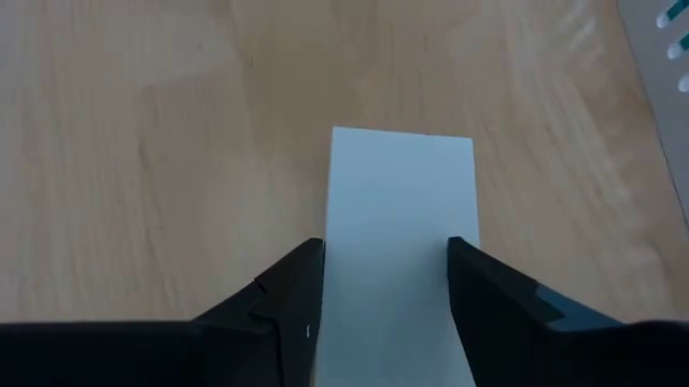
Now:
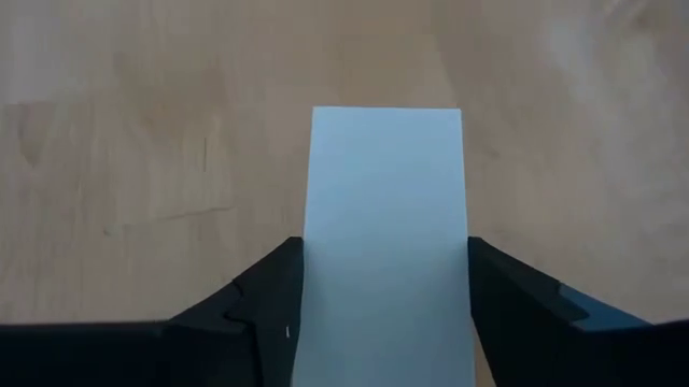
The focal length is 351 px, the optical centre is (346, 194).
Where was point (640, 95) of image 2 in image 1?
[666, 297]
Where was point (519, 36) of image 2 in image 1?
[519, 218]
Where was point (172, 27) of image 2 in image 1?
[86, 232]
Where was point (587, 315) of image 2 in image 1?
on the gripper
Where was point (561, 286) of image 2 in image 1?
on the gripper
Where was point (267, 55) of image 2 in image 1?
[208, 266]
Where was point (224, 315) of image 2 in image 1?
on the gripper
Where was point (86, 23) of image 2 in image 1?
out of view
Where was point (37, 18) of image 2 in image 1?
out of view
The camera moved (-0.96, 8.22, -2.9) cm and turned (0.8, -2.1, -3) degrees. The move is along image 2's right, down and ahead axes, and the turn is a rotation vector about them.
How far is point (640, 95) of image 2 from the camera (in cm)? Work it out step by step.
Same point in image 1: (666, 297)
Lens distortion: small
Without the rotation = (666, 297) rotated by (-0.8, 2.1, 3) degrees = (686, 324)
Disparity in y = 324 - 95 = 229 px
Pixels from centre = 324 - 194 = 130 px
Depth = (focal length * move down - pixels from centre * move ahead) / disparity = (351 * 8.22 - 130 * (-2.9)) / 229 = (2885.22 - (-377)) / 229 = 3262.22 / 229 = 14.2 cm
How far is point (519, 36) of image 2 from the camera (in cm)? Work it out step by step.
Same point in image 1: (519, 218)
Lens distortion: small
Without the rotation = (519, 218) rotated by (-0.8, 2.1, 3) degrees = (534, 233)
Disparity in y = 233 - 36 = 197 px
Pixels from centre = 233 - 194 = 39 px
Depth = (focal length * move down - pixels from centre * move ahead) / disparity = (351 * 8.22 - 39 * (-2.9)) / 197 = (2885.22 - (-113.1)) / 197 = 2998.32 / 197 = 15.2 cm
